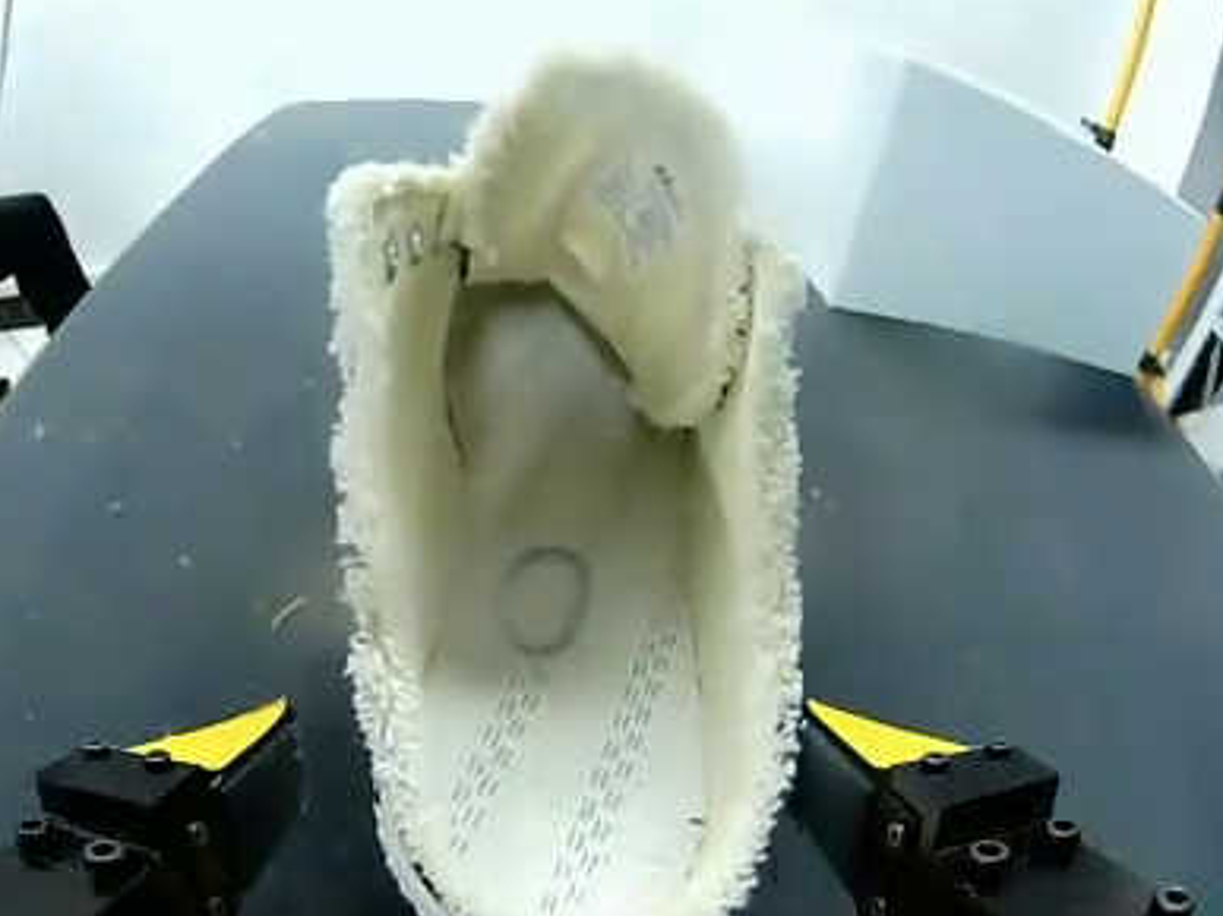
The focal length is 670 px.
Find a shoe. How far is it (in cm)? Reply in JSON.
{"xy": [567, 525], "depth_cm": 17.3}
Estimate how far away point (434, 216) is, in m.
0.131
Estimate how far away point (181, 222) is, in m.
0.327
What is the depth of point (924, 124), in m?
0.249
